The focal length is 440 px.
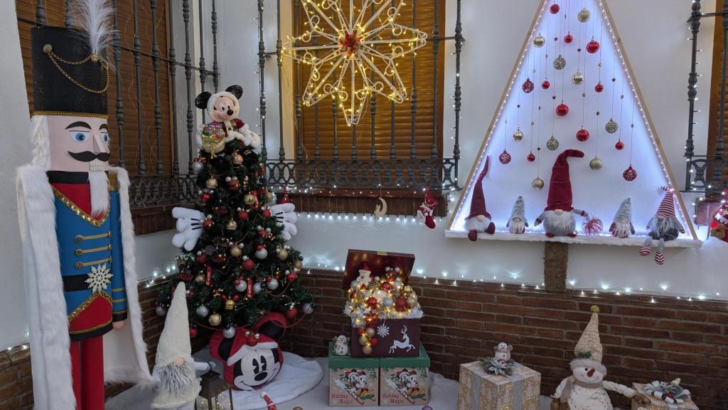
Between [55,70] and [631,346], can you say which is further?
[631,346]

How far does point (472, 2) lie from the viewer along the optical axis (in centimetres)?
304

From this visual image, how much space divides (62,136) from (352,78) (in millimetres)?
1959

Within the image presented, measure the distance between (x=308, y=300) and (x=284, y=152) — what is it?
121 cm

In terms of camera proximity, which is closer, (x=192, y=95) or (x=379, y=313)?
(x=379, y=313)

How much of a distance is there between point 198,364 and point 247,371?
0.67 m

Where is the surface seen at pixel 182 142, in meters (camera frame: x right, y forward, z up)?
(-1.51, 3.68, 0.52)

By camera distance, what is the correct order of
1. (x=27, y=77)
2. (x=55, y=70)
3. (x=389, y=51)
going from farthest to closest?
(x=389, y=51)
(x=27, y=77)
(x=55, y=70)

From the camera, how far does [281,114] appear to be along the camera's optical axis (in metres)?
3.52

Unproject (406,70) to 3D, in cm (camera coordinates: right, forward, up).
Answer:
(32, 338, 102)

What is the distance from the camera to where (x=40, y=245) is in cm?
182

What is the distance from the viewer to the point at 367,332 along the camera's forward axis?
2771 mm

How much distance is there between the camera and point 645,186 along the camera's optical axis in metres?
2.71

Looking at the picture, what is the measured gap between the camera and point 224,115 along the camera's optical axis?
2.78 meters

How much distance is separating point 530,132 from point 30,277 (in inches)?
110

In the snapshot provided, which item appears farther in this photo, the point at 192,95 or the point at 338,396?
the point at 192,95

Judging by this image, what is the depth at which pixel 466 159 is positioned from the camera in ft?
10.3

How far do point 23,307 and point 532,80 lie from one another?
126 inches

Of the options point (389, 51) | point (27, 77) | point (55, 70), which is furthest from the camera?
point (389, 51)

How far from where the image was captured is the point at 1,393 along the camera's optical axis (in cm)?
215

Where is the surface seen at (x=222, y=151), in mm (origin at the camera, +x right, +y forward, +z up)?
(-897, 2801, 335)

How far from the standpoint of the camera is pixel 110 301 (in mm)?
2051

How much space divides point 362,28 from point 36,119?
2161 millimetres
